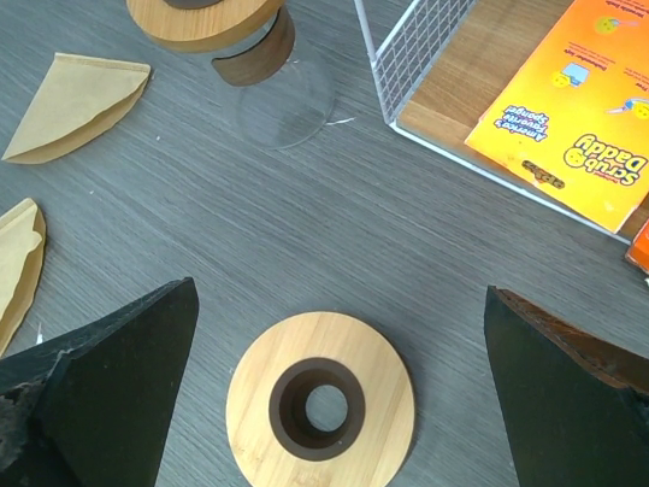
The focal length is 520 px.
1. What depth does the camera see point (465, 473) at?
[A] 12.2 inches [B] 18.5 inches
A
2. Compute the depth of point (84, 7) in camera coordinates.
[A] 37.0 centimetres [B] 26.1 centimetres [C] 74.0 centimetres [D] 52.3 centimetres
D
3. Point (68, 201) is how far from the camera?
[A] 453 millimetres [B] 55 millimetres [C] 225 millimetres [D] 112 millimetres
A
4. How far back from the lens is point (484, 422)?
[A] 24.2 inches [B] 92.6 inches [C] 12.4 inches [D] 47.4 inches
C
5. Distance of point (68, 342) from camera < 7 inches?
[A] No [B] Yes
B
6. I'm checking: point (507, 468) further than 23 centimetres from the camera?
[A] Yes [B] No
A
